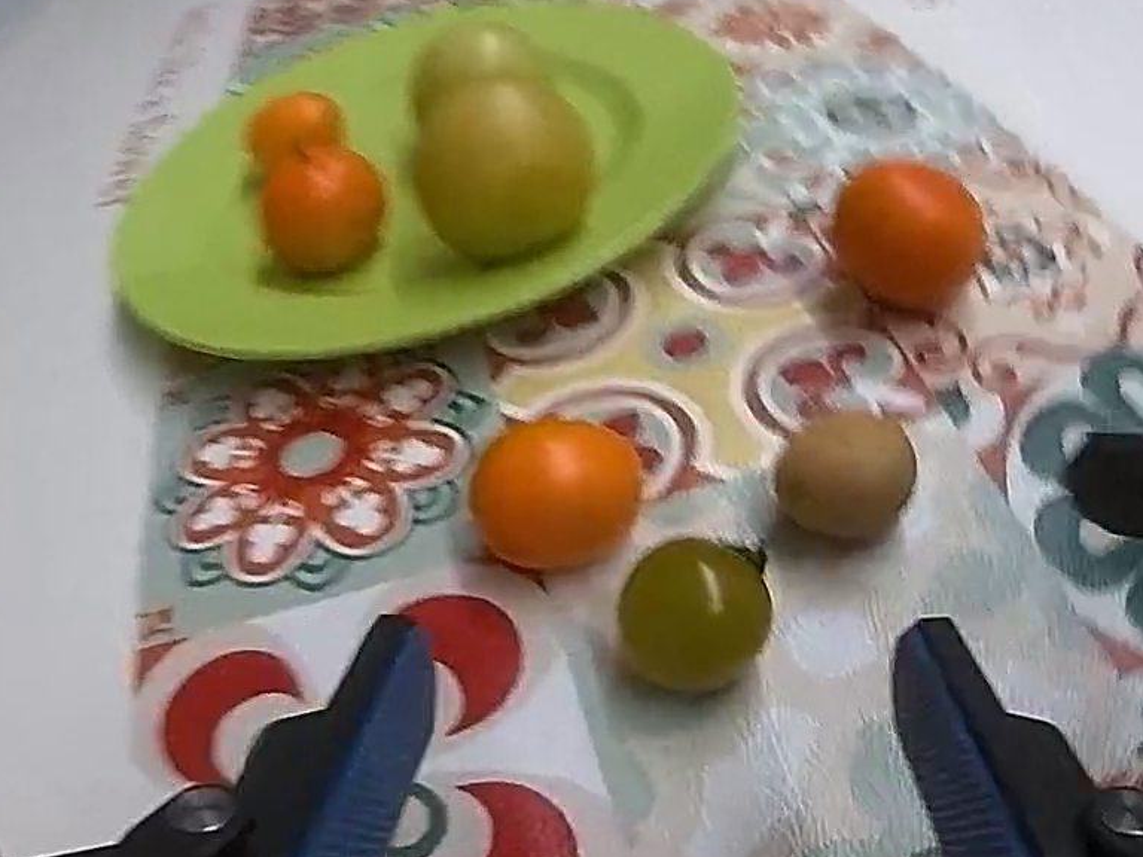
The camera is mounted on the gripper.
With the gripper camera view in mind, would the dull green round fruit at 697,618 be narrower than 55mm? Answer yes or no.
Answer:
yes
Relative to the photo, should the green plate at 674,90 be pushed down or up so it arrives at the dull green round fruit at 697,618?
Answer:
down
Destination is the dull green round fruit at 697,618. Moving the green plate at 674,90 there: closer to the camera or farther from the camera?
Answer:
closer
